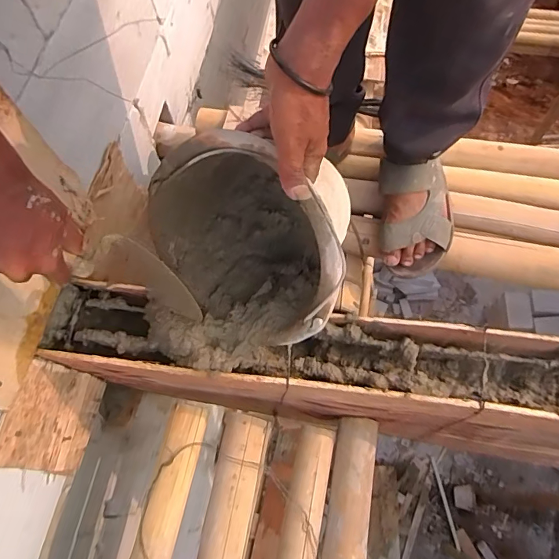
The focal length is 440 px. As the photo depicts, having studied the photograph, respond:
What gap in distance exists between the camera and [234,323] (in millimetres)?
568

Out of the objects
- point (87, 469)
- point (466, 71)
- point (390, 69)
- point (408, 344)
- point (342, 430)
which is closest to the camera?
point (466, 71)

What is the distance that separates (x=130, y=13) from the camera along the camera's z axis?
745 millimetres

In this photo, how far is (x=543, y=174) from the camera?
759 millimetres

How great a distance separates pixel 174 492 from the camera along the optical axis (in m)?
0.610

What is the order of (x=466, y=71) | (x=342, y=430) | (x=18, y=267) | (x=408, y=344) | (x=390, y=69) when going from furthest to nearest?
(x=342, y=430)
(x=408, y=344)
(x=390, y=69)
(x=466, y=71)
(x=18, y=267)

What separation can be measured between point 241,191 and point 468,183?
1.296ft

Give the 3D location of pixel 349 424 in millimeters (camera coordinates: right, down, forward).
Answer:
(103, 214, 650)

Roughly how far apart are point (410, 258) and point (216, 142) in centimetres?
35.4

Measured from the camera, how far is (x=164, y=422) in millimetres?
1143

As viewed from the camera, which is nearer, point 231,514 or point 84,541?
point 231,514

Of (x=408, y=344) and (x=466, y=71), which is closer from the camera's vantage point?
(x=466, y=71)

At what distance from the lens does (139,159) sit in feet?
2.768

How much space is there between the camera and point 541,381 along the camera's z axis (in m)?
0.606

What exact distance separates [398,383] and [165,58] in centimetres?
76.5

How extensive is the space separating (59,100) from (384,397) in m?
0.565

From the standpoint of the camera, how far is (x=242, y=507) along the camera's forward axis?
60.4cm

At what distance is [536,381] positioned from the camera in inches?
23.79

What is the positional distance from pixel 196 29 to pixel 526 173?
78.9 centimetres

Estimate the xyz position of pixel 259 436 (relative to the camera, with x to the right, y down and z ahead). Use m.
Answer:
(-0.030, 0.229, 0.645)

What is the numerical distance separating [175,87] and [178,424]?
2.321 ft

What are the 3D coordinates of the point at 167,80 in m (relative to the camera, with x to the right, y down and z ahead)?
(-0.232, -0.411, 0.921)

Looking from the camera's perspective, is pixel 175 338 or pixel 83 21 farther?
pixel 83 21
